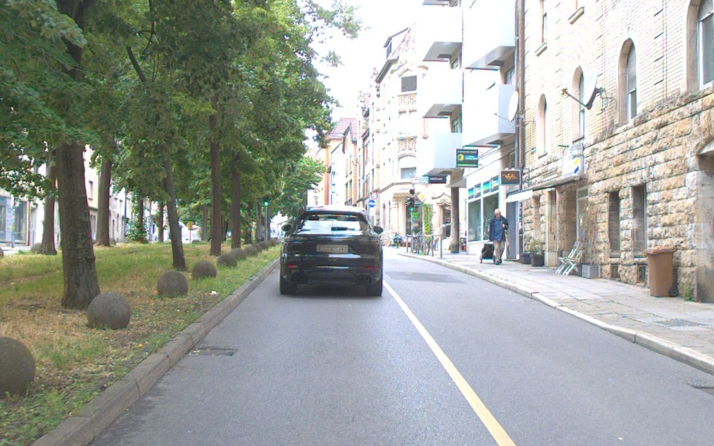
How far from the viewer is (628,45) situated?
69.3 ft

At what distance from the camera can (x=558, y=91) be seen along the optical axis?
88.2 feet

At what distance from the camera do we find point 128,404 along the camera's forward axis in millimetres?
7012

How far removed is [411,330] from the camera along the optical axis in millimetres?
12185

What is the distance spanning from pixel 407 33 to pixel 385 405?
229 ft

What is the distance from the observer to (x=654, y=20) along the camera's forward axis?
63.0 ft

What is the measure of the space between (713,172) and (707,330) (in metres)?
5.27

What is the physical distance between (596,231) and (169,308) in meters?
13.4

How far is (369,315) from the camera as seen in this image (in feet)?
45.9

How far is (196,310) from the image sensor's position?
13.0 meters

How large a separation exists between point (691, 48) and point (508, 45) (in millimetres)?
14302

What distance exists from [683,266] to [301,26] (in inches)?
404

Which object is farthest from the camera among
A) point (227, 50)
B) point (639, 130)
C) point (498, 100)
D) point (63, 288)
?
point (498, 100)

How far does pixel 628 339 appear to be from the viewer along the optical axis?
12.6 metres

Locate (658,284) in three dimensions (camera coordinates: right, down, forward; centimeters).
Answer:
(584, 114, 1756)

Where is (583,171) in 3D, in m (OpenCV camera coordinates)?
(5.73, -1.25, 22.93)

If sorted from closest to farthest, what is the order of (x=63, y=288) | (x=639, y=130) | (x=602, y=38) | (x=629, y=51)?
(x=63, y=288), (x=639, y=130), (x=629, y=51), (x=602, y=38)

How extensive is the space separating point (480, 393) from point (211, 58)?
7.16 m

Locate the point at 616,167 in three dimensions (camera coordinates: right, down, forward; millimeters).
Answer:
(6148, -1260, 21461)

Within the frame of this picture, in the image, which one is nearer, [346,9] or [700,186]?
[700,186]

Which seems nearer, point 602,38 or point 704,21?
point 704,21

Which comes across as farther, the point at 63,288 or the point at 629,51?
the point at 629,51

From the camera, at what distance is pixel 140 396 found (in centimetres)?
754
